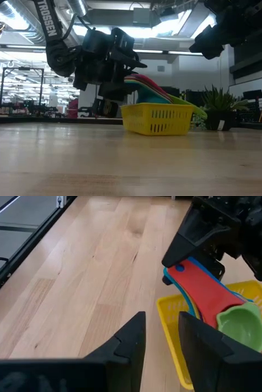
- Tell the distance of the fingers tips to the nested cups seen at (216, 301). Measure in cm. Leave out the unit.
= 9.1
